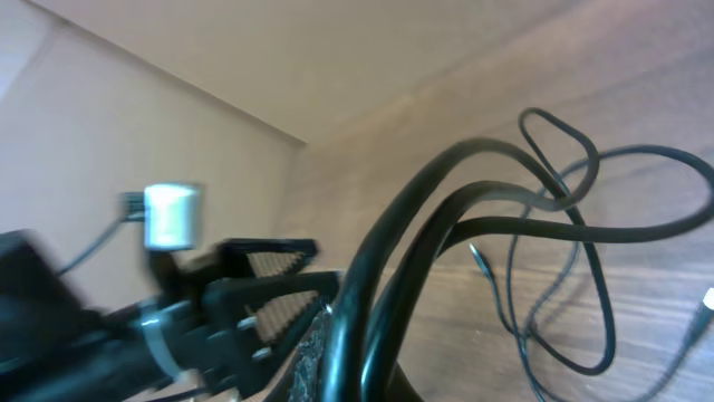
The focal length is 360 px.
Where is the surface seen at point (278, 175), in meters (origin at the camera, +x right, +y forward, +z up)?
(-0.233, 1.117, 0.071)

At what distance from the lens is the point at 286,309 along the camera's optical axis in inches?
8.57

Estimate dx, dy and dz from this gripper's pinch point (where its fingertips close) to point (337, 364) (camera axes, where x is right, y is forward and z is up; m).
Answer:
(-0.003, -0.031, 0.006)

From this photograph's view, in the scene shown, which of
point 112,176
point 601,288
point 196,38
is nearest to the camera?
point 601,288

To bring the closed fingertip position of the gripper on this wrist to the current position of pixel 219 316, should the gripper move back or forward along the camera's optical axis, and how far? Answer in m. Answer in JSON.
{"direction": "forward", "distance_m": 0.102}

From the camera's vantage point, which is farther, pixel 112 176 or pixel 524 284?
pixel 112 176

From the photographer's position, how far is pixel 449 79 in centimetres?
67.1

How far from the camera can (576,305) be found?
0.374 meters

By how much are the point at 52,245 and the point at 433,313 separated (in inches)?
32.61

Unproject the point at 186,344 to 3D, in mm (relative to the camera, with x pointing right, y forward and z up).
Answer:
(-100, 215, -87)

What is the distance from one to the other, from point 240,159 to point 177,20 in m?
0.414

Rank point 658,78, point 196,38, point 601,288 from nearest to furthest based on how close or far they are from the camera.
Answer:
1. point 601,288
2. point 658,78
3. point 196,38

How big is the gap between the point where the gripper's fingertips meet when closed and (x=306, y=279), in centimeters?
13.0

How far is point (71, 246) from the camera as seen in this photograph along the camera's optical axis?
807 mm

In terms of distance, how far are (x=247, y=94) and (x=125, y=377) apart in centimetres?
81.0

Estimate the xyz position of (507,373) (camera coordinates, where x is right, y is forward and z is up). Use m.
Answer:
(0.173, 0.406, -0.197)

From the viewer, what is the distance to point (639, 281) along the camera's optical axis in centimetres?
33.7

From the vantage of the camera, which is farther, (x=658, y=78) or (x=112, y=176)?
(x=112, y=176)

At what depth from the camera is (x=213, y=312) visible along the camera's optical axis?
0.647ft

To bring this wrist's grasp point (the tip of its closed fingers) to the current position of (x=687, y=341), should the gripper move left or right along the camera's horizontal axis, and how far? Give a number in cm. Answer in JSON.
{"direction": "right", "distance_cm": 27.8}

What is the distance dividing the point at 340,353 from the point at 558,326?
399mm

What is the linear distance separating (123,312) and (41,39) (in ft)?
3.034

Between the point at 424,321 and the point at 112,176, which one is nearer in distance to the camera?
the point at 424,321

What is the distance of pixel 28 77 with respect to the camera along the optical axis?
2.635ft

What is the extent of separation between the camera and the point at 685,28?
381mm

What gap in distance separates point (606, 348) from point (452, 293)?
192 millimetres

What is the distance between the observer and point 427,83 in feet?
2.358
